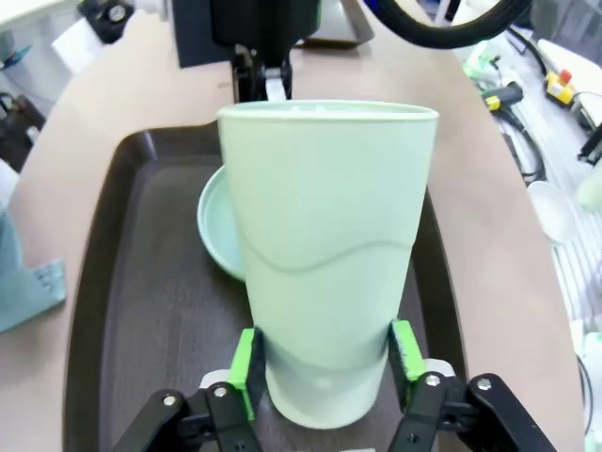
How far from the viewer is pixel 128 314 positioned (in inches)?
9.37

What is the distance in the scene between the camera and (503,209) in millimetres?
324

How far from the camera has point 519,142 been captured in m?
0.602

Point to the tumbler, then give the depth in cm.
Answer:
(330,264), 10.0 cm

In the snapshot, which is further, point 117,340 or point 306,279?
point 117,340

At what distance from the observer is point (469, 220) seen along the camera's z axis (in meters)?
0.312

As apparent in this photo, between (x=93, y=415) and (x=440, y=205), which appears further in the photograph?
(x=440, y=205)

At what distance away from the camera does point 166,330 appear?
235mm

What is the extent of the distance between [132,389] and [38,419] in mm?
98

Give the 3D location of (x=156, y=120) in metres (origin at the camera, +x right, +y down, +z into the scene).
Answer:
(-0.159, -0.123, 0.346)

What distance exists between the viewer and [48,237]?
265mm

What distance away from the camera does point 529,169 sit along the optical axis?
0.560 meters

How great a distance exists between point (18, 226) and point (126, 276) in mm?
153

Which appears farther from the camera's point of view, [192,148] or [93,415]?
[192,148]

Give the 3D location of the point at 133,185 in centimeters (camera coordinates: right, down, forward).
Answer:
(-15.7, -4.2, 29.6)

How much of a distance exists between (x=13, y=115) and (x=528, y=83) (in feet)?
7.148

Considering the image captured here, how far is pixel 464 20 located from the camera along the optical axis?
646 mm

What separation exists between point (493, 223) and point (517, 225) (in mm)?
35
